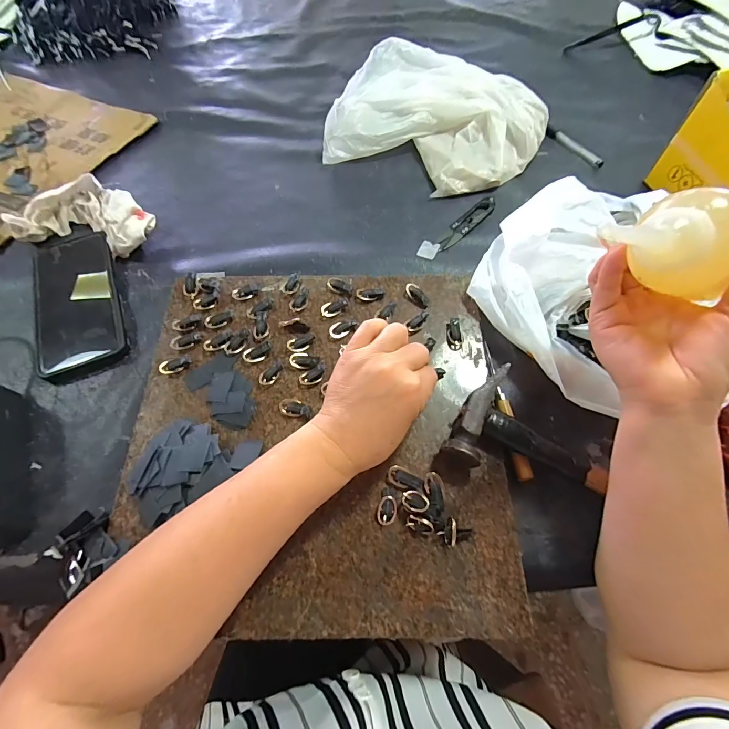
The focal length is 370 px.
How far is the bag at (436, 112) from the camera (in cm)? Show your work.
Edge pixels: (336, 98), (532, 158)
Real size ≈ 27.3 cm
Size in pixels = √((532 − 336)² + (158 − 98)²) = 205 px
Depth = focal length × real size ÷ size in pixels = 370 × 27.3 ÷ 205 = 49.3 cm
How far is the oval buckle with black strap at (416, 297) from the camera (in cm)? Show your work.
Edge pixels: (405, 285), (427, 307)
Real size ≈ 3.0 cm
Size in pixels = √((427 − 405)² + (307 − 285)²) = 31 px
Depth = focal length × real size ÷ size in pixels = 370 × 3.0 ÷ 31 = 35.8 cm
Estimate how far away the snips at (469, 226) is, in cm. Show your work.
Edge pixels: (439, 245), (494, 200)
Real size ≈ 8.2 cm
Size in pixels = √((494 − 439)² + (245 − 200)²) = 71 px
Depth = focal length × real size ÷ size in pixels = 370 × 8.2 ÷ 71 = 42.7 cm
